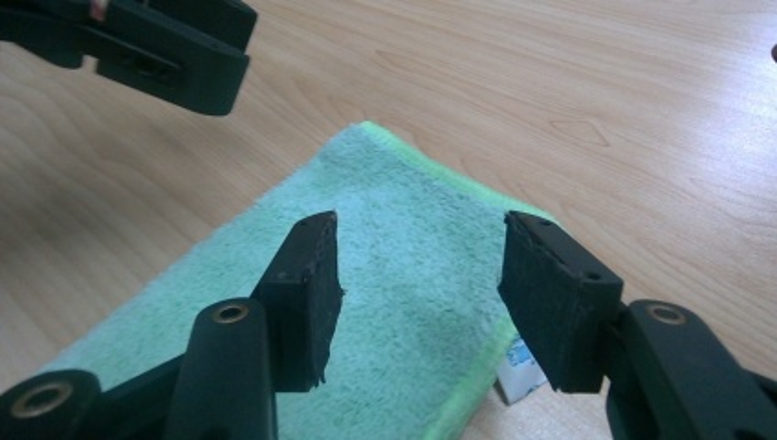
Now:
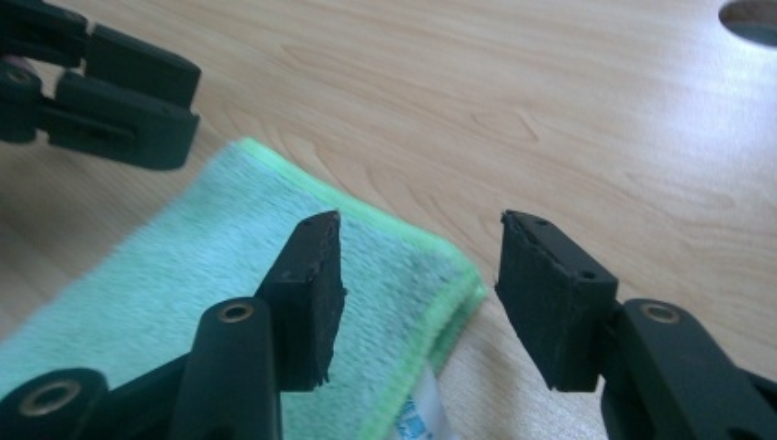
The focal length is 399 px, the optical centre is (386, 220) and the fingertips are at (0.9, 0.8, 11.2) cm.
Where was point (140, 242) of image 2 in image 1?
[275, 198]
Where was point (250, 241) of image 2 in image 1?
[371, 204]
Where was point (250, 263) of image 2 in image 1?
[373, 221]
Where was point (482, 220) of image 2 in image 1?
[564, 206]
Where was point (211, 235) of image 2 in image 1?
[336, 198]
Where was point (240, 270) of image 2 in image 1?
[365, 226]
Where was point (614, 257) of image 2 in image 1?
[680, 244]
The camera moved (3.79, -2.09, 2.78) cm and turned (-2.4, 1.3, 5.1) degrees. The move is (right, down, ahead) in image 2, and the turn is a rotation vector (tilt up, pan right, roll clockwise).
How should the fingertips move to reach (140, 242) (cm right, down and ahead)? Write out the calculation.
Same point in image 1: (275, 198)
Lens distortion: small
Corrected for the turn = (275, 198) rotated by (2.4, -1.3, -5.1) degrees = (263, 191)
Shift in x = 263 - 140 = 123 px
Pixels from centre = 263 - 386 = -123 px
Depth = (focal length × move right - pixels from centre × move ahead) / shift = (399 × 3.79 - (-123) × 2.78) / 123 = (1512.21 - (-341.94)) / 123 = 1854.15 / 123 = 15.1 cm
Right of the camera ≈ -9.5 cm
Down from the camera ≈ 0.8 cm
Offset = (right, down, depth) - fingertips = (-9.5, 0.8, 15.1) - (0.9, 0.8, 11.2) = (-10.4, 0.0, 3.9) cm
If I closed now, would that point be between the fingertips? no
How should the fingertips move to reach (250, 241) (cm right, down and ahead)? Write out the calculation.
Same point in image 1: (371, 204)
Lens distortion: small
Corrected for the turn = (371, 204) rotated by (2.4, -1.3, -5.1) degrees = (360, 189)
Shift in x = 360 - 250 = 110 px
Pixels from centre = 360 - 386 = -26 px
Depth = (focal length × move right - pixels from centre × move ahead) / shift = (399 × 3.79 - (-26) × 2.78) / 110 = (1512.21 - (-72.28)) / 110 = 1584.49 / 110 = 14.4 cm
Right of the camera = (x - centre x) × depth / focal length = (250 - 386) × 14.4 / 399 = -4.9 cm
Down from the camera = (y - centre y) × depth / focal length = (241 - 220) × 14.4 / 399 = 0.8 cm
Offset = (right, down, depth) - fingertips = (-4.9, 0.8, 14.4) - (0.9, 0.8, 11.2) = (-5.8, 0.0, 3.2) cm
If I closed now, would that point be between the fingertips? no
